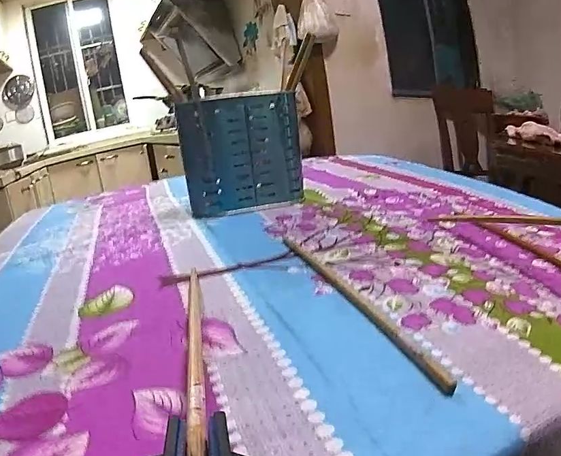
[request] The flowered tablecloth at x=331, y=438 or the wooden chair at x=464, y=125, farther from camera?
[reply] the wooden chair
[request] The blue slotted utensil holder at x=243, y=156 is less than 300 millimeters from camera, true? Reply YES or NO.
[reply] NO
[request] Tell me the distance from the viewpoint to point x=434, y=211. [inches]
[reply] approximately 19 inches
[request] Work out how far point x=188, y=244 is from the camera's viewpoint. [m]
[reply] approximately 0.41 meters
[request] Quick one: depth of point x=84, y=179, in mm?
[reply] approximately 2981 millimeters
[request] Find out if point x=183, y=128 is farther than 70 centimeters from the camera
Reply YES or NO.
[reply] NO
